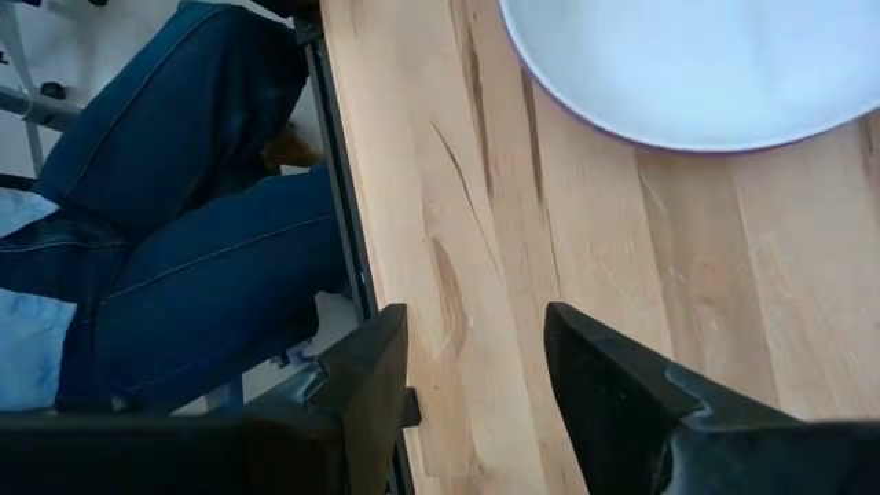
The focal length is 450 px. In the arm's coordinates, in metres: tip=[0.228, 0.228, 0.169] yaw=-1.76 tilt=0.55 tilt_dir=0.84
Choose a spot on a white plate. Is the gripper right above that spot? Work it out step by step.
White plate: pixel (692, 74)
Going straight down, the gripper lands at: (594, 258)
Gap right in the image: about 0.046 m
Gap up in the image: about 0.097 m
Image right, in the arm's axes = (cos(yaw), sin(yaw)) = (cos(-1.76), sin(-1.76)) = (-0.188, -0.982)
Image up, in the arm's axes = (-sin(yaw), cos(yaw)) = (0.982, -0.188)
Move = gap right * image right + gap up * image up = 0.046 * (-0.188, -0.982) + 0.097 * (0.982, -0.188) = (0.087, -0.063) m
Goal = tip + move = (0.228, 0.228) + (0.087, -0.063) = (0.315, 0.165) m
Length of the move = sqrt(0.087^2 + (-0.063)^2) = 0.107 m
Lined up (within 0.02 m)? 0.107 >= 0.02, so no
